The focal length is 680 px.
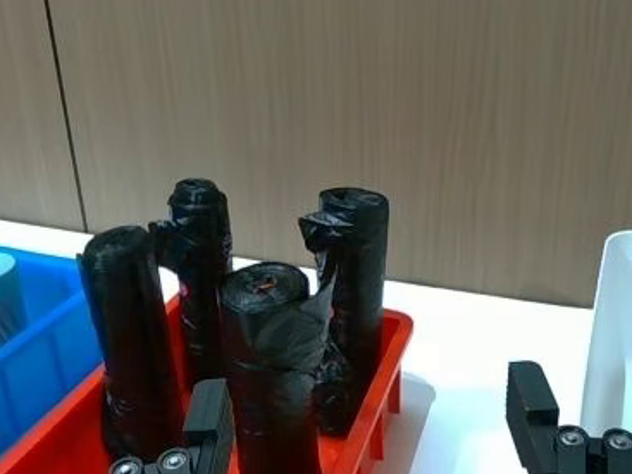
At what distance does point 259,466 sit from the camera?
37.0cm

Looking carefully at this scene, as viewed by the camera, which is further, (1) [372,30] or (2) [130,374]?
(1) [372,30]

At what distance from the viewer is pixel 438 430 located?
1.577 ft

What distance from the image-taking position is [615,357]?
505 mm

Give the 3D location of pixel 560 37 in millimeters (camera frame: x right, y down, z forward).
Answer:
(194, -158, 514)

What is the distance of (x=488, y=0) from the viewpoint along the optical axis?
20.57 inches

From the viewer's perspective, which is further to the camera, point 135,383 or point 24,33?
point 24,33

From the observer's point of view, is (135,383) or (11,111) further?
(11,111)

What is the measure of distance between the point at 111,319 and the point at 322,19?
1.073ft

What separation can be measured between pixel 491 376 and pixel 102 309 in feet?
0.985

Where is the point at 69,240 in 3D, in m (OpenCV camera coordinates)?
(-0.272, 0.002, 0.771)

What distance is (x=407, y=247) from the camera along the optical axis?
64.7 centimetres

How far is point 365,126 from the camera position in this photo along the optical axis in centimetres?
60.8

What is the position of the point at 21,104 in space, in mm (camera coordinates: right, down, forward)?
(-318, -145, 740)

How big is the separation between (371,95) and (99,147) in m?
0.311

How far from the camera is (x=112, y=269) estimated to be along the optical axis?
374 mm

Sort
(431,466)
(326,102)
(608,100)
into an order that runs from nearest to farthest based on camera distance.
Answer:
1. (431,466)
2. (608,100)
3. (326,102)

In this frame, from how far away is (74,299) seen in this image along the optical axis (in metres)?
0.521

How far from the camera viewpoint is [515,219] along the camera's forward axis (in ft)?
1.948

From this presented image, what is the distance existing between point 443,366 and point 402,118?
0.214 m

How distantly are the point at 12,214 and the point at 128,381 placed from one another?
493mm

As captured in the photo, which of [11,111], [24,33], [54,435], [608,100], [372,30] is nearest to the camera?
[54,435]

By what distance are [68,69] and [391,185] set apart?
35.7cm
